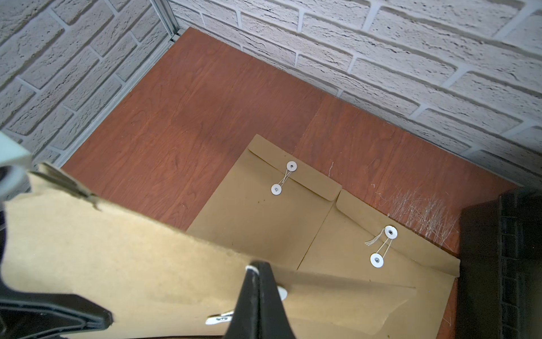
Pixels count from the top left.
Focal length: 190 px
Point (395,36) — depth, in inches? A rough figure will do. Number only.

13

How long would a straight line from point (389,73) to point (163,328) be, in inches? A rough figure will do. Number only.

19

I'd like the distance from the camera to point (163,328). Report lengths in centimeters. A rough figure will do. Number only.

15

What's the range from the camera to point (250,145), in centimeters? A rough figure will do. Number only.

47

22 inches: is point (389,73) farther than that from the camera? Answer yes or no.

no

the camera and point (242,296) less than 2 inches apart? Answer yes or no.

no

